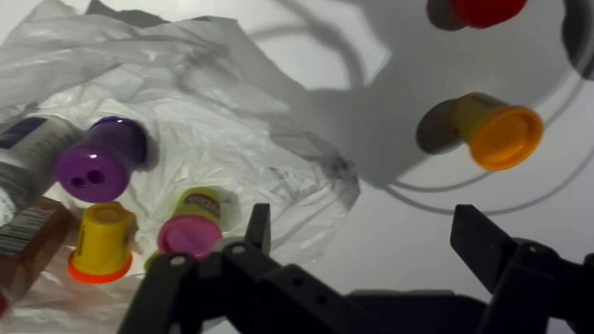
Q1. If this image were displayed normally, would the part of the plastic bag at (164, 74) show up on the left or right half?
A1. Left.

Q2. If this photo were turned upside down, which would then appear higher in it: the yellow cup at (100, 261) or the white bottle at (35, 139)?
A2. The yellow cup.

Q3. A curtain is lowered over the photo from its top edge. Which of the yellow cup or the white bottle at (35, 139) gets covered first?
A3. The white bottle.

